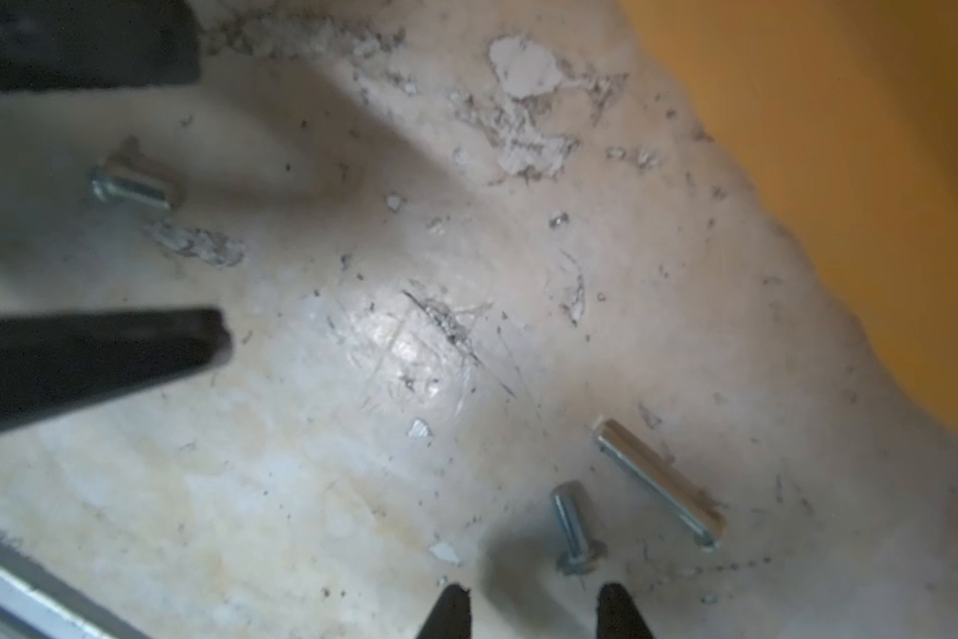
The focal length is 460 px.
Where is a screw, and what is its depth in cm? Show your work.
Location: (584, 555)
Edges: (575, 481), (583, 574)
Size in the image = sqrt((583 - 575)^2 + (574 - 481)^2) = 93 px
Physical size: about 2.1 cm
Distance = focal length * physical size / size in the image = 460 * 2.1 / 93 = 10.4 cm
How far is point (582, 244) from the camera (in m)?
0.09
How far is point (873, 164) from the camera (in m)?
0.08
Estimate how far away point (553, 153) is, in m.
0.08
